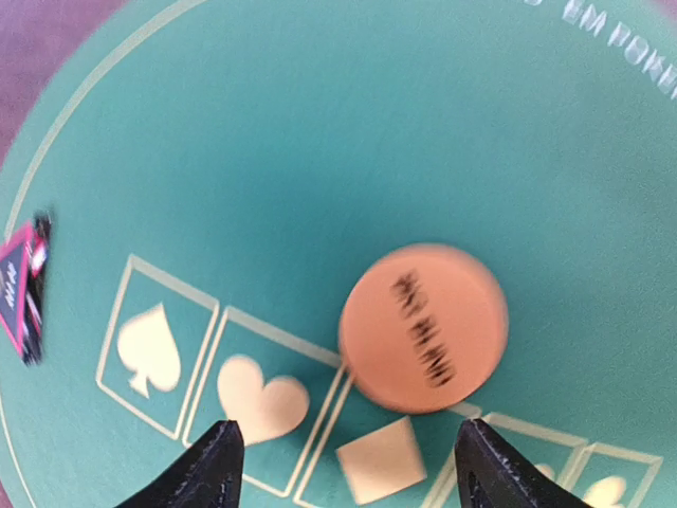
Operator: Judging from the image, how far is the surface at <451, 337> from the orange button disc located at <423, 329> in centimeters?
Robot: 0.9
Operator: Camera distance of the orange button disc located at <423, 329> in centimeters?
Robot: 10.2
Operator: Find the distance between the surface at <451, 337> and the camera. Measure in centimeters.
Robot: 10.0
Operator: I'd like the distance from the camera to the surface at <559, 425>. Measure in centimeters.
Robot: 9.6
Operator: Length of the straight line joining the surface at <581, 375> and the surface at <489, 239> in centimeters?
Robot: 5.7
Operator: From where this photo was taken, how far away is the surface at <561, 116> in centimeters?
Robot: 10.6
